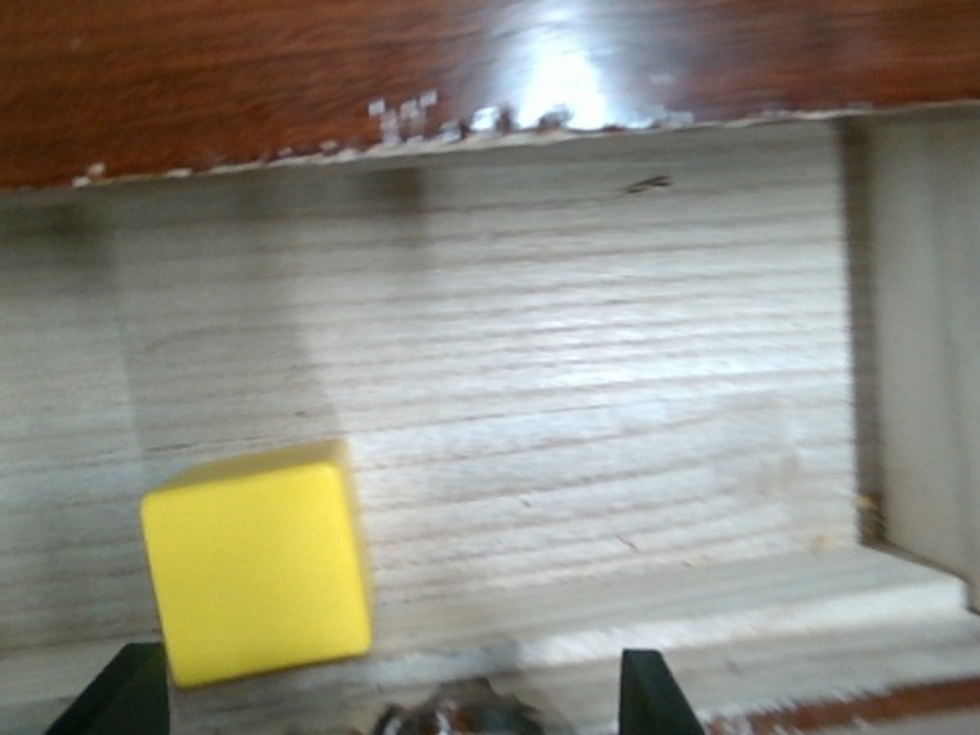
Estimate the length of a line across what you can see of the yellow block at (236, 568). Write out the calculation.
Actual span ≈ 5.2 cm
Opposite edges: (152, 585), (361, 544)
Span in the image = √((361 − 152)² + (585 − 544)²) = 213 px
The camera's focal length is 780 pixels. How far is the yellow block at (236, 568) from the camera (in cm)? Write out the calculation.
Depth = focal length × actual span ÷ span in the image = 780 × 5.2 ÷ 213 = 19.0 cm
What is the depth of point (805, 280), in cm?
25.2
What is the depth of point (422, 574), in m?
0.243
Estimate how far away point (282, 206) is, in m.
0.235
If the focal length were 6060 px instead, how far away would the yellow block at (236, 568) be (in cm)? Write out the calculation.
Depth = focal length × actual span ÷ span in the image = 6060 × 5.2 ÷ 213 = 147.9 cm
